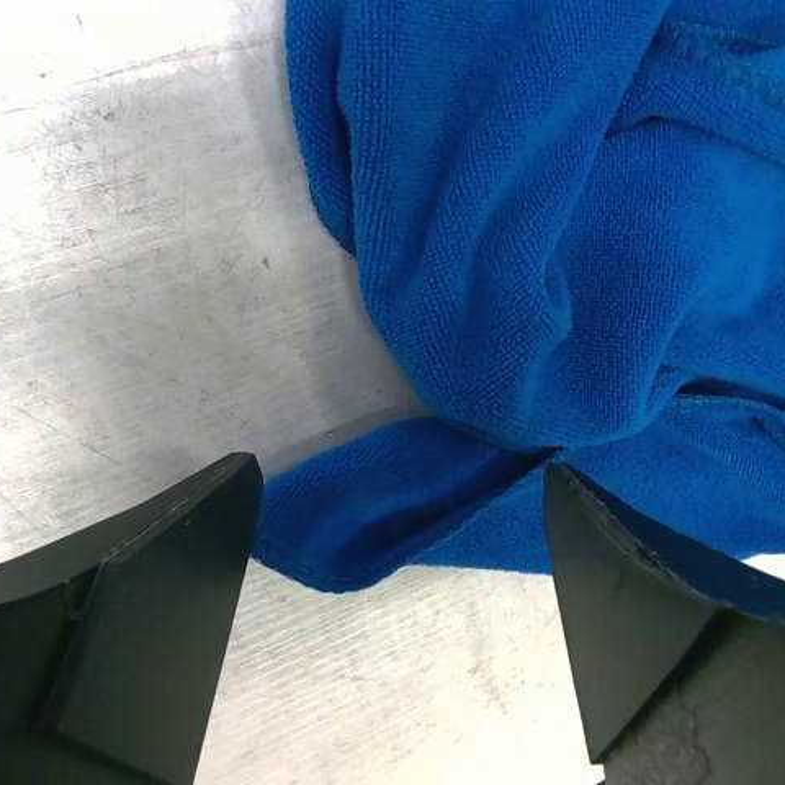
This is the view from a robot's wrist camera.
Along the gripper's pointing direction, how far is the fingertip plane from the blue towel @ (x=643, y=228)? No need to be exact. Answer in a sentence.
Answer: Projected onto the approach axis, the distance from the fingertips to the blue towel comes to 6 centimeters.
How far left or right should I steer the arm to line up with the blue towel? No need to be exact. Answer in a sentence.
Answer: The sideways correction needed to align the end effector with the blue towel is 6 centimeters to the right.
